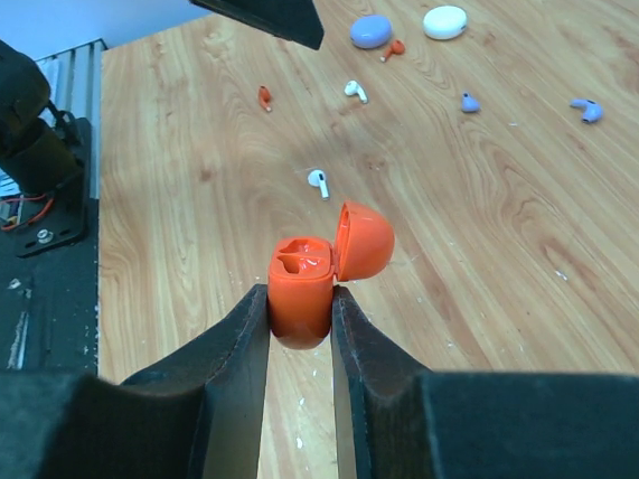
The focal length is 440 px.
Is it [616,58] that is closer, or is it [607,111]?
[607,111]

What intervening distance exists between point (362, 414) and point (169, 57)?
64.0 cm

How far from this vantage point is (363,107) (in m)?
0.462

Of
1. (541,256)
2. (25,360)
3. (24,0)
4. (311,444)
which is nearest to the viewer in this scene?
(311,444)

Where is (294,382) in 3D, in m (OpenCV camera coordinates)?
(-0.017, 0.100, 0.304)

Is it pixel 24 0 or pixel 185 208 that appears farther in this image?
pixel 24 0

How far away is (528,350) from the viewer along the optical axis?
287 mm

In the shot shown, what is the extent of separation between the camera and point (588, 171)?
361 mm

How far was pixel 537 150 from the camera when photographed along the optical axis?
38.5cm

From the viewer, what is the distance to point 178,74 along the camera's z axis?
570 millimetres

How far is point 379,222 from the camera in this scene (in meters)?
0.135

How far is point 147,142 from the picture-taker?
497 millimetres

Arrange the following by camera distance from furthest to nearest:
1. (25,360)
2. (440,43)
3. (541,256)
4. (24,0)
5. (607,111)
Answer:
(24,0), (440,43), (607,111), (25,360), (541,256)

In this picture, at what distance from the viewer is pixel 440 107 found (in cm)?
44.0

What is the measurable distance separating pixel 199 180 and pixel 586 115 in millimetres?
370

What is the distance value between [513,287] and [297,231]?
178 millimetres

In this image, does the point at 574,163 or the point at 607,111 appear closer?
the point at 574,163

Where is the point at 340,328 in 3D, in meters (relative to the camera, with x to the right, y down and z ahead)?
(0.005, 0.022, 0.107)

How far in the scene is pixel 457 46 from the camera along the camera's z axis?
1.624ft

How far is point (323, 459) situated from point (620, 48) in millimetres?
485

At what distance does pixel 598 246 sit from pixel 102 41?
718mm

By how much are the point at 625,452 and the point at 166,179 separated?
46.6 cm

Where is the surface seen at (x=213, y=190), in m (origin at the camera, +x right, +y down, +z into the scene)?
(-0.105, -0.048, 0.430)
